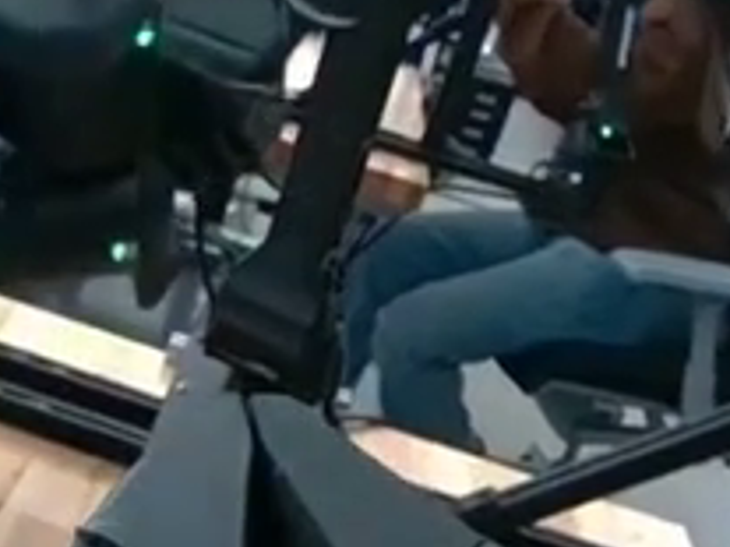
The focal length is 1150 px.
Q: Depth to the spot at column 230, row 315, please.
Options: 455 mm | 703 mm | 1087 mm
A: 703 mm
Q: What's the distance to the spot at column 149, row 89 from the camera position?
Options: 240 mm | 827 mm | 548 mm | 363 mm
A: 363 mm
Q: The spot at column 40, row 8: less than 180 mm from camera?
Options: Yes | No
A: No
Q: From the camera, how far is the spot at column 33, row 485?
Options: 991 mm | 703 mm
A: 703 mm
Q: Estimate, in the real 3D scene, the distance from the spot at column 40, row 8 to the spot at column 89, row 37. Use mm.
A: 19 mm
